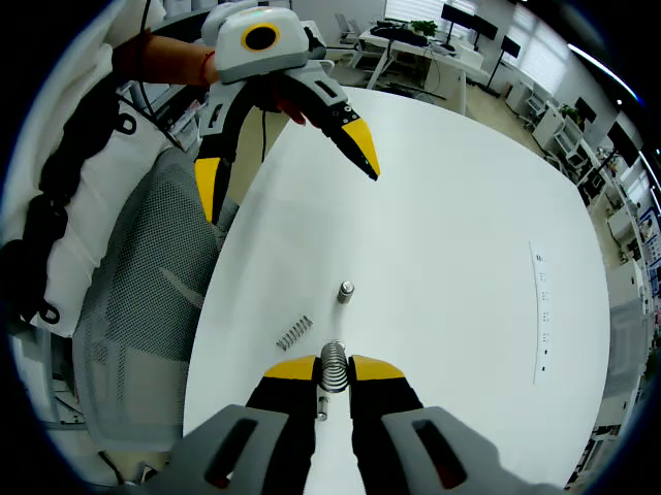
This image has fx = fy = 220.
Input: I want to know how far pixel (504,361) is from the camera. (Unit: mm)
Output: approx. 237 millimetres
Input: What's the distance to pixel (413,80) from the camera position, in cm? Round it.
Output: approx. 211 centimetres
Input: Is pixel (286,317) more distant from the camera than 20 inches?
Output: no
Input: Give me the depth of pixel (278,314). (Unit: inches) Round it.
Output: approx. 11 inches
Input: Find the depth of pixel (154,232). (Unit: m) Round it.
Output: approx. 0.22 metres
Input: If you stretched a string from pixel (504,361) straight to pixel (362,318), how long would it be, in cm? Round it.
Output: approx. 25 centimetres
